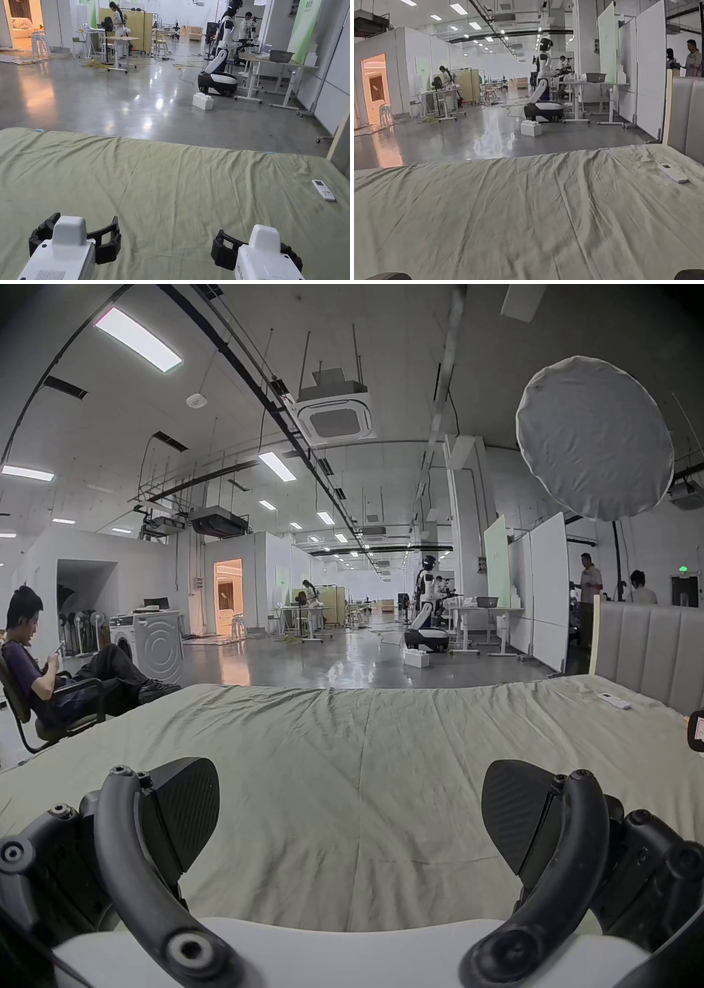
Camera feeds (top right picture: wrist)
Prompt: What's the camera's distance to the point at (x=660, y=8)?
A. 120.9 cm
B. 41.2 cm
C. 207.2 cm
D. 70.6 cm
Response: C

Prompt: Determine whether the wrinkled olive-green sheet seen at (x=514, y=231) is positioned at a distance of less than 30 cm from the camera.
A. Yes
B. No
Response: B

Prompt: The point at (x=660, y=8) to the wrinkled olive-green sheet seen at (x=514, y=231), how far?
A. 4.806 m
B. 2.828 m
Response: B

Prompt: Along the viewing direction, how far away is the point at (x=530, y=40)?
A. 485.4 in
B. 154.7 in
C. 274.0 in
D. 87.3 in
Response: C

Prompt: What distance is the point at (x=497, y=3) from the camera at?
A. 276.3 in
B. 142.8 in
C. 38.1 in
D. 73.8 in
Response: A

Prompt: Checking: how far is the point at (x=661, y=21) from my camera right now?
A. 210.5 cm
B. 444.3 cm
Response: A

